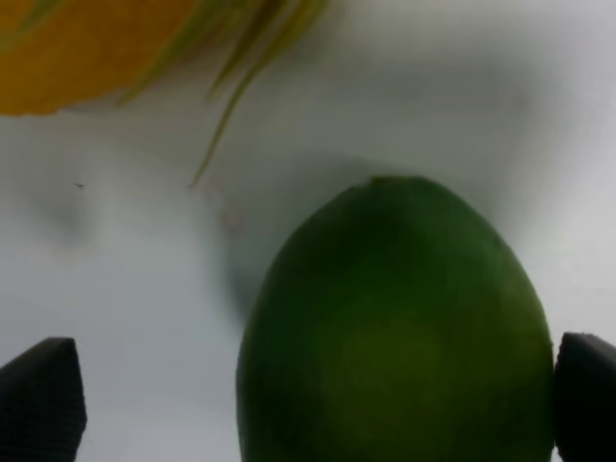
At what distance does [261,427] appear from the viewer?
0.366ft

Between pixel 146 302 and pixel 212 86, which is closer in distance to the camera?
pixel 212 86

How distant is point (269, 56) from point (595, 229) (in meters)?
0.092

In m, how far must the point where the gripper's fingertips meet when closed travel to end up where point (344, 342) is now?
0.020

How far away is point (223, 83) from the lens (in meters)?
0.147

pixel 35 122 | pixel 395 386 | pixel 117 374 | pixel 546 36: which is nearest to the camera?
pixel 395 386

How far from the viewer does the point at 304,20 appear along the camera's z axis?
0.139 metres

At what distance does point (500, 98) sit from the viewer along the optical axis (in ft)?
0.455

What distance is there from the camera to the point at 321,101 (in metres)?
0.145

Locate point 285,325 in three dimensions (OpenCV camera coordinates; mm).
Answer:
(-4, 17, 110)

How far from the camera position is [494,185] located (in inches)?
5.75

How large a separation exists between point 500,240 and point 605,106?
0.128 feet

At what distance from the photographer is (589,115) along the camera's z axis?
0.137 metres

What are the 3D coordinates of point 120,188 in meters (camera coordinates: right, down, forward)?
(-0.051, -0.013, 0.161)

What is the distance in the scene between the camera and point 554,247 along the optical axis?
0.150 m

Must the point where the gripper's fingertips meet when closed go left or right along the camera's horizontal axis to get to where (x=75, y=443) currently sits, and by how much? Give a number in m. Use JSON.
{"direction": "left", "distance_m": 0.050}

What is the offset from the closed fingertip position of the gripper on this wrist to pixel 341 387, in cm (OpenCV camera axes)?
(0.2, -0.4, -1.7)

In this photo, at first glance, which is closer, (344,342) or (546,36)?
(344,342)

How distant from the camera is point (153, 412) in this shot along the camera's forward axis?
18.7cm

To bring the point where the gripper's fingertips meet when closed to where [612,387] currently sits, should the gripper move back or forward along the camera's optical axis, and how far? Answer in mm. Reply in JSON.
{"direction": "back", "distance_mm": 19}

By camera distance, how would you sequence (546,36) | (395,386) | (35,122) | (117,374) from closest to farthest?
1. (395,386)
2. (546,36)
3. (35,122)
4. (117,374)

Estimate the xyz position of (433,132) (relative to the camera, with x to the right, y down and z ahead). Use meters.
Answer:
(0.031, -0.025, 0.144)

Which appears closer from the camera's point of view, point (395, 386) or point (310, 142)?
point (395, 386)

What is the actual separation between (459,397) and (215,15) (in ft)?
0.319

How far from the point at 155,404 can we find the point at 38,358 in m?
0.088

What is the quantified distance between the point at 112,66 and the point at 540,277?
0.117 metres

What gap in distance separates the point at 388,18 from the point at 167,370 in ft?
0.392
